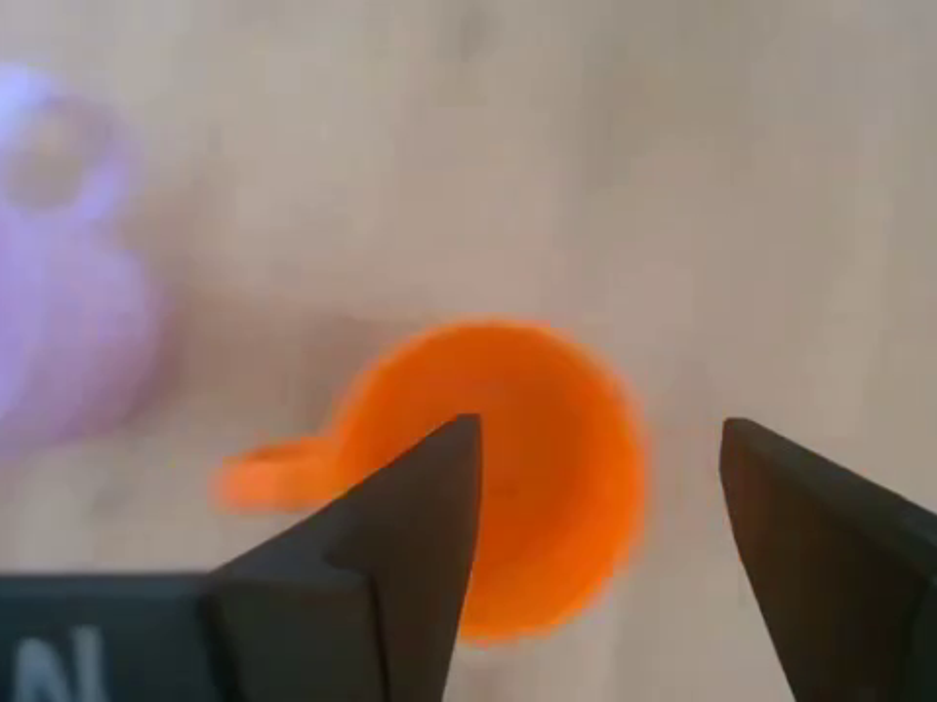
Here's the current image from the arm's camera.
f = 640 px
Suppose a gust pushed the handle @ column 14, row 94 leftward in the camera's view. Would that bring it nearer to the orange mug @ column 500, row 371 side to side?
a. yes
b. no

b. no

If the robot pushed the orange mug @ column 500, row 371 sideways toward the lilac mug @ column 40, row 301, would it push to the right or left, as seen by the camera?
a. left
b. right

a. left

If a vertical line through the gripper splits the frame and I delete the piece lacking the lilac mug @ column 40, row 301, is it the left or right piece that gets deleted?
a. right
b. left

a. right

